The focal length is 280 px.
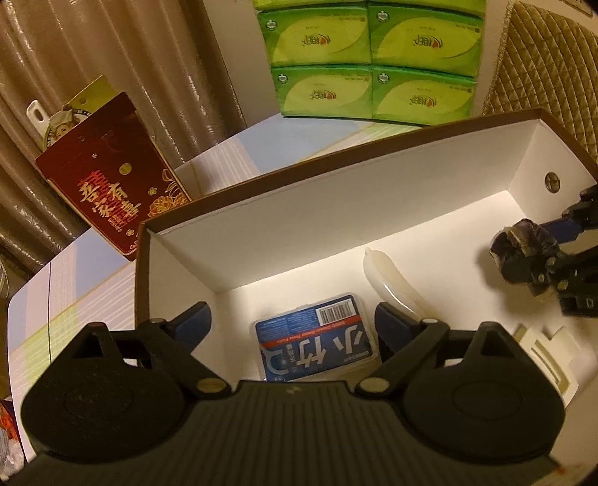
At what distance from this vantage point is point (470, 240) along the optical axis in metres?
0.231

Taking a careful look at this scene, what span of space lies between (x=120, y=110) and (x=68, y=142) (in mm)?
52

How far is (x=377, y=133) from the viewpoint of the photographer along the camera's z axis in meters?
0.336

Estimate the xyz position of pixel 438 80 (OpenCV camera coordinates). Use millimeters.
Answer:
(170, -186, 257)

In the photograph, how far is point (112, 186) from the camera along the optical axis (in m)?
0.217

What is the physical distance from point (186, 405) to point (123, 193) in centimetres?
23.9

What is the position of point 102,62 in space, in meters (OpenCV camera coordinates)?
(-0.707, -0.654, 0.694)

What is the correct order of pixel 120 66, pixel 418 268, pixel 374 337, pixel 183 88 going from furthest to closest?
pixel 183 88, pixel 120 66, pixel 418 268, pixel 374 337

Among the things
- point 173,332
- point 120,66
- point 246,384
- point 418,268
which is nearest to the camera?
point 246,384

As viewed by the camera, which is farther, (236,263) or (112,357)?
(236,263)

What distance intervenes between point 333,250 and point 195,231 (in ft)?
0.381

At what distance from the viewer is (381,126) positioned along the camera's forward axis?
1.125ft

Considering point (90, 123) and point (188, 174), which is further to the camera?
point (188, 174)

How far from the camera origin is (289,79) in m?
0.323

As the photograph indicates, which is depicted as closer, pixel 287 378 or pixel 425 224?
pixel 287 378

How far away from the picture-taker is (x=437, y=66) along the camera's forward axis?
0.800 ft

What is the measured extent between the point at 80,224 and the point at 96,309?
1128mm

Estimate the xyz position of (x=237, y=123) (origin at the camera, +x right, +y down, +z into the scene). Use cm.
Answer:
(-27.4, -56.4, 126.0)

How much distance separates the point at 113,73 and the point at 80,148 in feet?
3.098

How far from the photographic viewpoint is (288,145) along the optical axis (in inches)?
13.91

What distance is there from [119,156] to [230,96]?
1.117 metres

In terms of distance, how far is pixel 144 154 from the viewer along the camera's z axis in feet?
0.720

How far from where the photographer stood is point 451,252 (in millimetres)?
229
